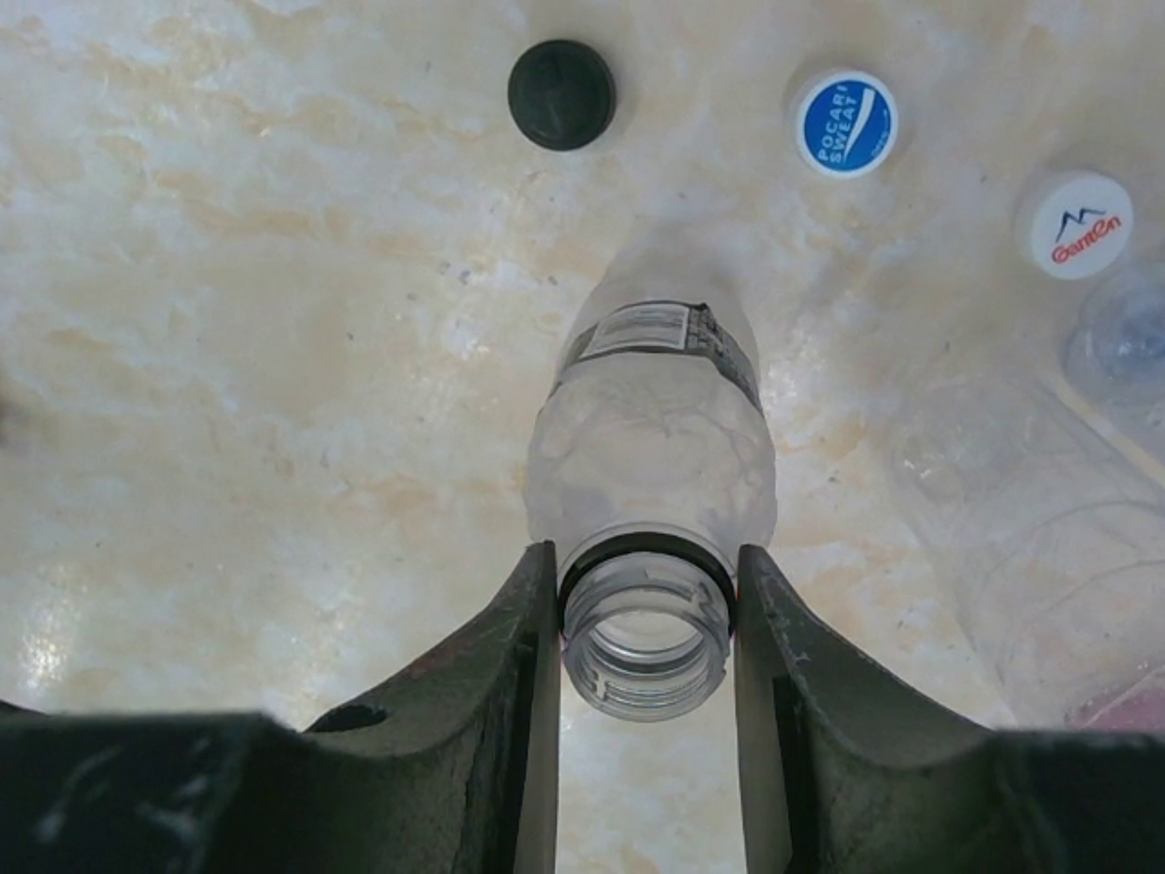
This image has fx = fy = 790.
<question>On a centred gripper, which side is a bumper pad against the white cap seen at x=1076, y=223 least needed, left or right?</question>
<answer>Left</answer>
<question>Would the right arm have the shorter reach to the white cap seen at x=1076, y=223, if arms stood at the photo's left and right edges?</question>
<answer>Yes</answer>
<question>After a 90-degree clockwise rotation of the image, is the blue cap seen at x=847, y=121 positioned below or above the black cap seen at x=561, y=93?</question>
<answer>Below</answer>
<question>For someone facing the lens head-on, which arm, left or right, could reach the blue cap seen at x=847, y=121 without crossing their body?</question>
<answer>Left</answer>
